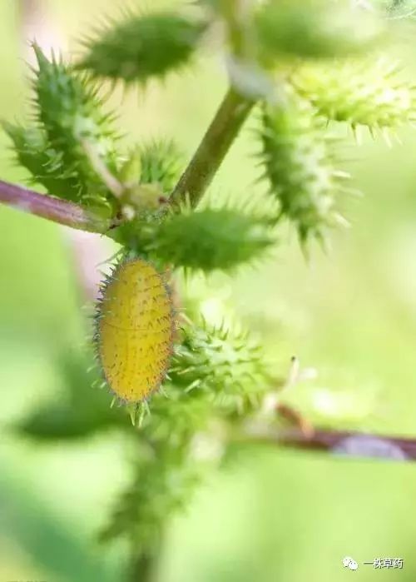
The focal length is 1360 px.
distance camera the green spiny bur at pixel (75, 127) 13.9 centimeters
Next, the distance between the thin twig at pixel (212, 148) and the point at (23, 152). 2.5 centimeters
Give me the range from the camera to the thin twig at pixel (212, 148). 13.2 centimeters
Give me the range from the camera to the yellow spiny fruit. 13.4 centimeters
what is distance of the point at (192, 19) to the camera 12.7 centimeters
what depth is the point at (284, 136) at 12.5 centimeters
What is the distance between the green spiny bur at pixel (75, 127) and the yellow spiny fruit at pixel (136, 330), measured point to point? 2.2 centimeters
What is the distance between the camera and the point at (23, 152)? 14.7 centimeters
